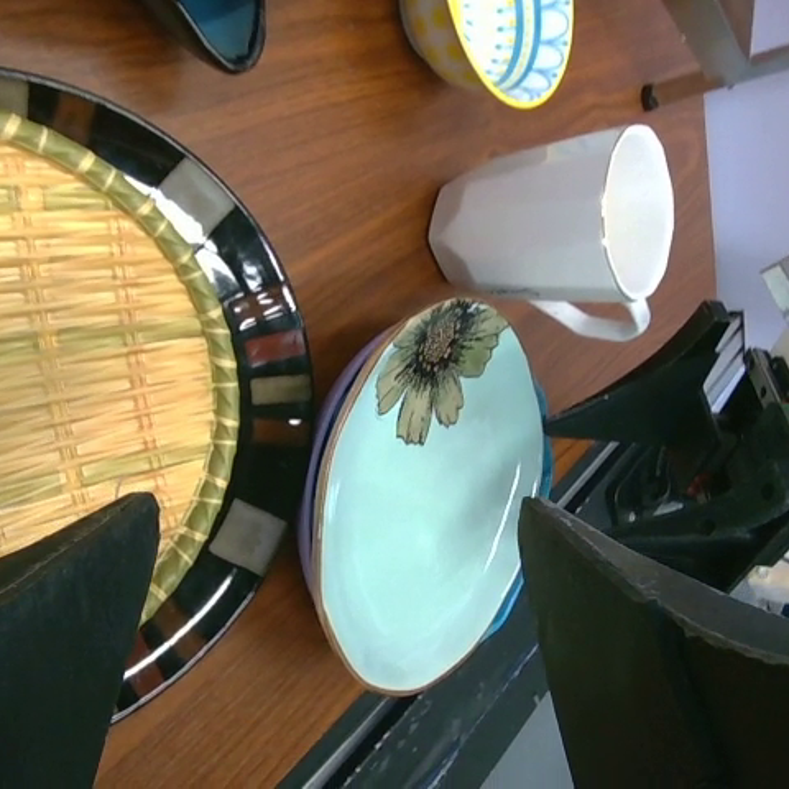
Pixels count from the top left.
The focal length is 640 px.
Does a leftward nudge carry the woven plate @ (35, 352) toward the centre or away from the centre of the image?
away from the centre
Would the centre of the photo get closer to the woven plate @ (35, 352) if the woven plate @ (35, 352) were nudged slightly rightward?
yes
